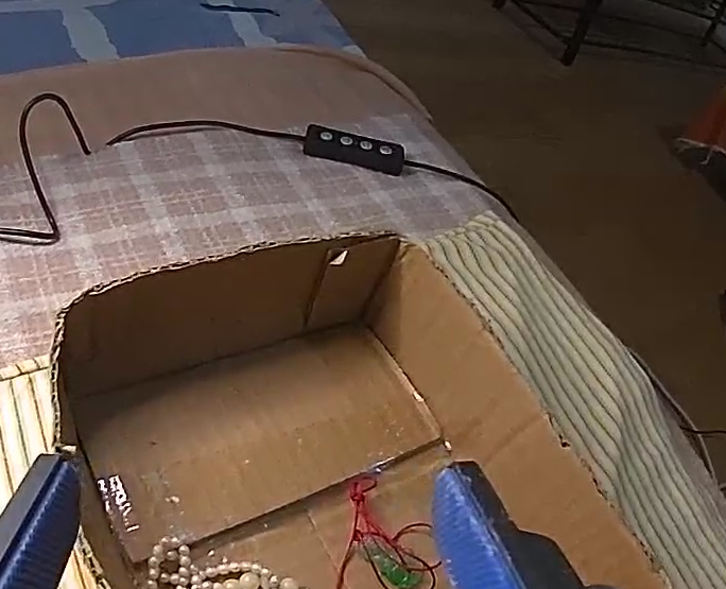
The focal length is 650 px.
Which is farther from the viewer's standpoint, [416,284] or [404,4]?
[404,4]

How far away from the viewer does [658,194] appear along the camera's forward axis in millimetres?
1340

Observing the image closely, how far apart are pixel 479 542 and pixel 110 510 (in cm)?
18.3

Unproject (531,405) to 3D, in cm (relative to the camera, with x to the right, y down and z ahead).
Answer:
(7.0, 4.5, 26.2)

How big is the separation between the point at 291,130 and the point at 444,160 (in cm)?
11.5

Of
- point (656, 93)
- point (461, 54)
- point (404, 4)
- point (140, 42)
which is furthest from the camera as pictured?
point (656, 93)

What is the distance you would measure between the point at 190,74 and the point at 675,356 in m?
0.861

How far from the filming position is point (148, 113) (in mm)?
421

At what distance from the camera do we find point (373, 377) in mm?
314

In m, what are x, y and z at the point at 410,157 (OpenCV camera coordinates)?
(0.035, -0.098, 0.465)

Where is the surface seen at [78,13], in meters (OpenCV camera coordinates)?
(-0.256, -0.266, 0.528)

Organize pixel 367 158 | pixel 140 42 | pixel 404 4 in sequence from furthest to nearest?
pixel 404 4 → pixel 140 42 → pixel 367 158

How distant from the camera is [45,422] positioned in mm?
252

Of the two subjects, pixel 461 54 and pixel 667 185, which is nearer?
pixel 667 185

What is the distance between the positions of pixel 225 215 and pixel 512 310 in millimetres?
176

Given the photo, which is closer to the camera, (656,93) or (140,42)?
(140,42)

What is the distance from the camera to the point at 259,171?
41.0cm

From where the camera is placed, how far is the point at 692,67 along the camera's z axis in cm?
217.8

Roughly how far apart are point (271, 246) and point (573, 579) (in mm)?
205

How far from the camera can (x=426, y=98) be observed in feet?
4.292

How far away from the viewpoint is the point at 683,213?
131.8cm

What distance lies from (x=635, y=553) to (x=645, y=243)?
1.072 m

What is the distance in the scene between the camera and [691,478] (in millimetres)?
353
